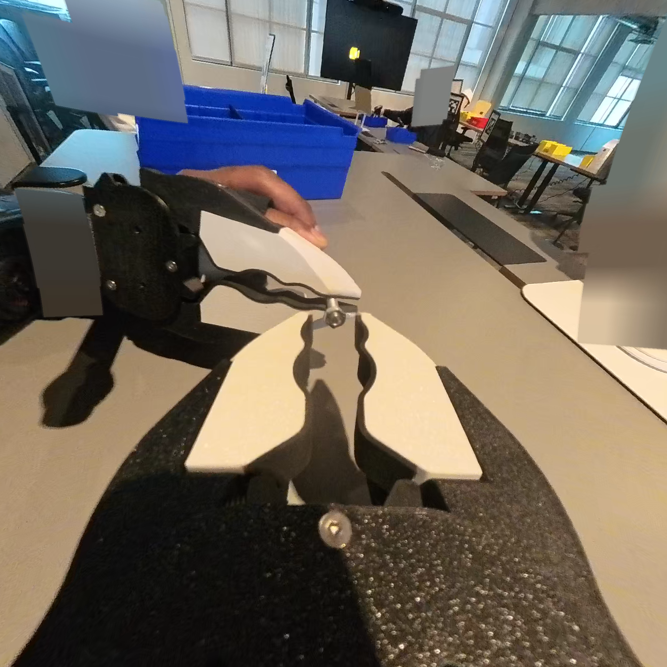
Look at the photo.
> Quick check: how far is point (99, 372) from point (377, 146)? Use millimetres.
3306 mm
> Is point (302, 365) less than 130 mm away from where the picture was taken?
Yep
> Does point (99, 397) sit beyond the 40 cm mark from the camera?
Nope
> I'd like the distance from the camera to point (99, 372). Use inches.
7.6 in
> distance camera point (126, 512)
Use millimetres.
54 mm
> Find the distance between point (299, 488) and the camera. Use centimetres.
16.2 cm
